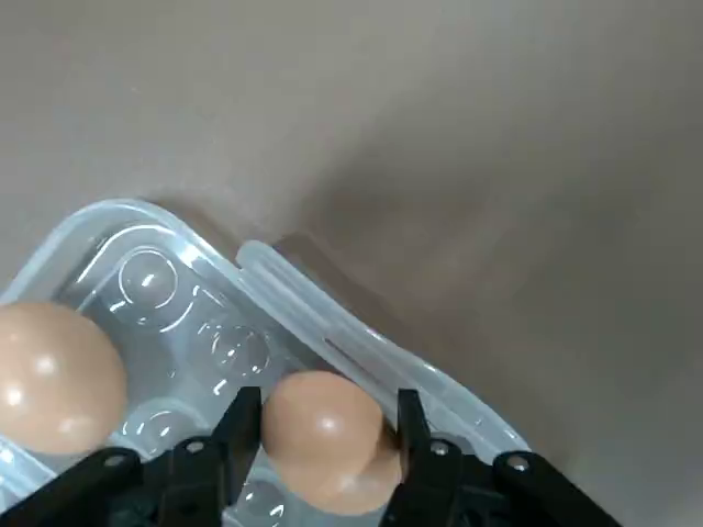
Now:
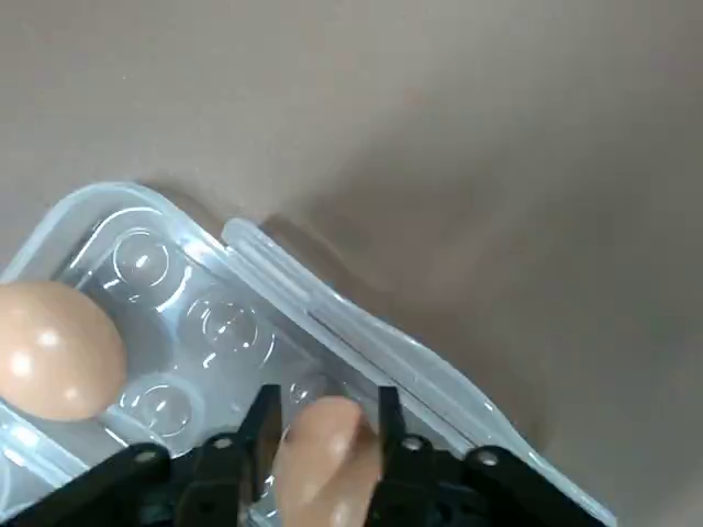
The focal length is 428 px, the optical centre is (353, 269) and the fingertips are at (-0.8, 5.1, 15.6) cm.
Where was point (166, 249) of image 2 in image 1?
[174, 268]
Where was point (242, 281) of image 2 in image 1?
[254, 303]
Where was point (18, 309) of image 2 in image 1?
[15, 334]
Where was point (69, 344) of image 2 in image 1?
[66, 369]
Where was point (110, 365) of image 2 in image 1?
[109, 389]
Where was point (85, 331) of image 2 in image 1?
[83, 354]
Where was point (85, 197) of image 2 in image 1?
[88, 215]
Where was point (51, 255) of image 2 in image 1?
[52, 275]
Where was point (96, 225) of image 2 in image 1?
[100, 244]
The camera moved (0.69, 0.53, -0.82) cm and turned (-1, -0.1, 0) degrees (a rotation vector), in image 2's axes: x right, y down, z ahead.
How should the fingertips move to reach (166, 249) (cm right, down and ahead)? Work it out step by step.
In image 1: (174, 268)
Lens distortion: small
With the camera's turn undone = (174, 268) rotated by (1, 0.1, 0) degrees = (175, 261)
Disparity in y = 261 - 249 = 12 px
Pixels from centre = 261 - 269 = -8 px
Depth = (focal length × move down - pixels from centre × move ahead) / disparity = (428 × 0.53 - (-8) × (-0.82)) / 12 = (226.84 - 6.56) / 12 = 220.28 / 12 = 18.4 cm
Right of the camera = (x - centre x) × depth / focal length = (166 - 353) × 18.4 / 428 = -8.0 cm
Down from the camera = (y - centre y) × depth / focal length = (249 - 269) × 18.4 / 428 = -0.9 cm
Offset = (right, down, depth) - fingertips = (-8.0, -0.9, 18.4) - (-0.8, 5.1, 15.6) = (-7.2, -6.0, 2.8) cm
Is that point where the fingertips would close? no
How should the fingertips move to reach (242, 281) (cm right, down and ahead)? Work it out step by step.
In image 1: (254, 303)
Lens distortion: small
With the camera's turn undone = (254, 303) rotated by (1, 0.1, 0) degrees = (255, 295)
Disparity in y = 295 - 281 = 14 px
Pixels from centre = 295 - 269 = 26 px
Depth = (focal length × move down - pixels from centre × move ahead) / disparity = (428 × 0.53 - 26 × (-0.82)) / 14 = (226.84 - (-21.32)) / 14 = 248.16 / 14 = 17.7 cm
Right of the camera = (x - centre x) × depth / focal length = (242 - 353) × 17.7 / 428 = -4.6 cm
Down from the camera = (y - centre y) × depth / focal length = (281 - 269) × 17.7 / 428 = 0.5 cm
Offset = (right, down, depth) - fingertips = (-4.6, 0.5, 17.7) - (-0.8, 5.1, 15.6) = (-3.8, -4.6, 2.1) cm
Is that point where the fingertips would close? no
